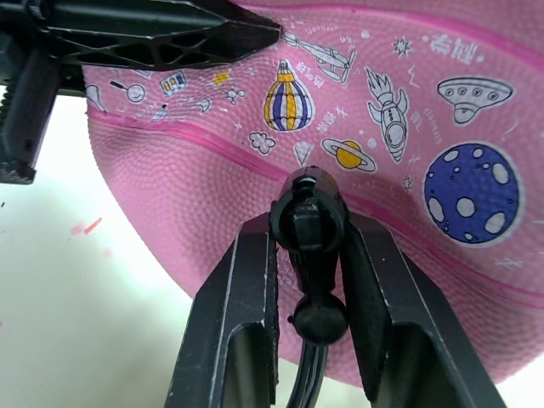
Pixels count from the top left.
Operator: Tell me how far into the scene the small black fitting near column 308, row 222 sits, measured from the camera. Roughly is fine.
Robot: 8 centimetres
Operator: Would a ruler show the blue planet sticker near column 473, row 190 as wider than 4.1 centimetres?
Robot: No
